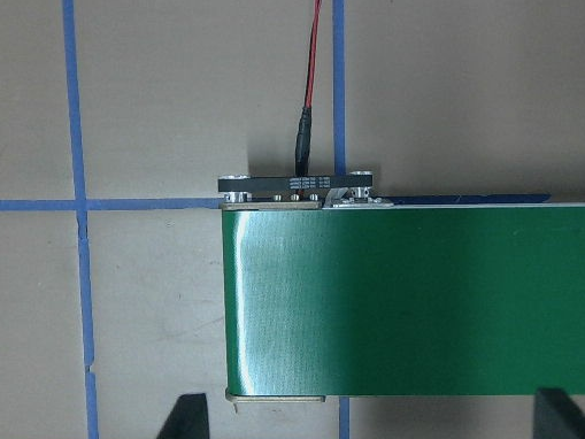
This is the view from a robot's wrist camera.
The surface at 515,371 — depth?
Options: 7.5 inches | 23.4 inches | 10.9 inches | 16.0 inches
16.0 inches
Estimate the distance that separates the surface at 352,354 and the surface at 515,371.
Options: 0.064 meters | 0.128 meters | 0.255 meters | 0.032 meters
0.128 meters
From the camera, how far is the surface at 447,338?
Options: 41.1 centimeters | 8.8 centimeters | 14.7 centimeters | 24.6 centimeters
41.1 centimeters
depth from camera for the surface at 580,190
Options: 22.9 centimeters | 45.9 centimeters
45.9 centimeters
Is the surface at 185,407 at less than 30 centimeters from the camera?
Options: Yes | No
Yes
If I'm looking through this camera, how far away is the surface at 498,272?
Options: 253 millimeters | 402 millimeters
402 millimeters
